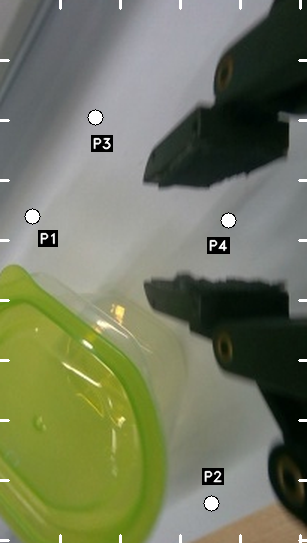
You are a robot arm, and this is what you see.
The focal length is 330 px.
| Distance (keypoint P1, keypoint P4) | 0.11 m |
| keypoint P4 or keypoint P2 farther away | Keypoint P2 |
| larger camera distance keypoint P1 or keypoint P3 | Keypoint P1 |
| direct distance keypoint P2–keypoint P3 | 0.20 m |
